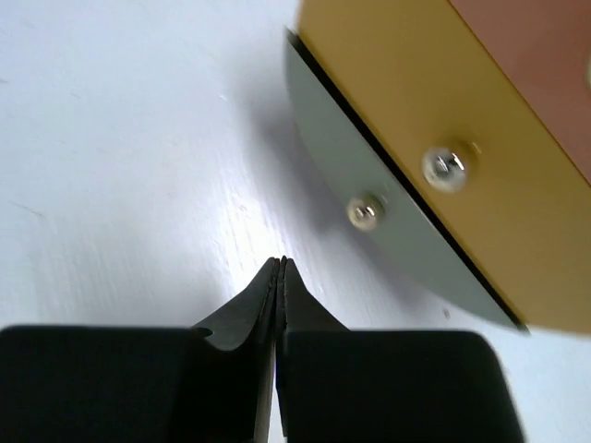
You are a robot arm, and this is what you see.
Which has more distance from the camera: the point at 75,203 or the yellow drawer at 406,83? The point at 75,203.
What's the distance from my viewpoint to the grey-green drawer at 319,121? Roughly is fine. 20 cm.
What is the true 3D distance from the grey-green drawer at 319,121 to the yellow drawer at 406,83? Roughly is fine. 7 cm.
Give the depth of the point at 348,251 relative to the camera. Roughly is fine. 28 cm.
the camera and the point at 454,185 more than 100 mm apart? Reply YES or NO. YES.
